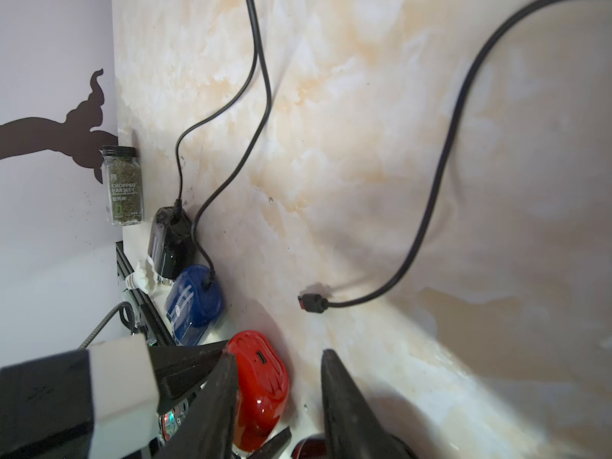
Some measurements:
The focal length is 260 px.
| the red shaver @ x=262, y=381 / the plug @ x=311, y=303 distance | 2.3 inches. |
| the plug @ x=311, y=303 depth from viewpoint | 5.8 inches. |
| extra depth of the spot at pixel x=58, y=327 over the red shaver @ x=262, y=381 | 13.9 inches. |
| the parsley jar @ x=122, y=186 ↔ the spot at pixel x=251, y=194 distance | 10.8 inches. |
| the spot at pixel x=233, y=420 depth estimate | 3.5 inches. |
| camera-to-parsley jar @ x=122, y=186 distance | 13.3 inches. |
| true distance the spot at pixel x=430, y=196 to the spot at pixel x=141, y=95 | 14.8 inches. |
